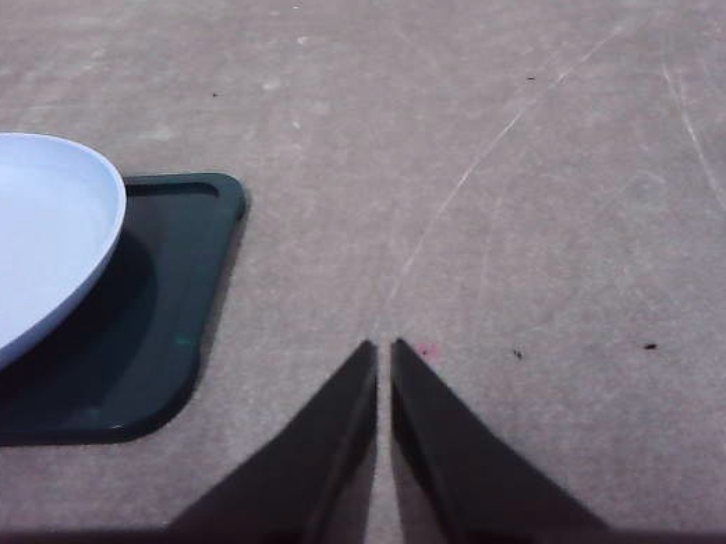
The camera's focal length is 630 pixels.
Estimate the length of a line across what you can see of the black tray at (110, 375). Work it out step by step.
True size ~ 15.2 cm
Edges: (24, 444), (242, 191)
Apparent size = sqrt((242 - 24)**2 + (444 - 191)**2) = 334 px
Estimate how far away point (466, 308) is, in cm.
27.3
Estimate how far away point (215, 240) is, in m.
0.306
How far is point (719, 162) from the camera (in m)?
0.352
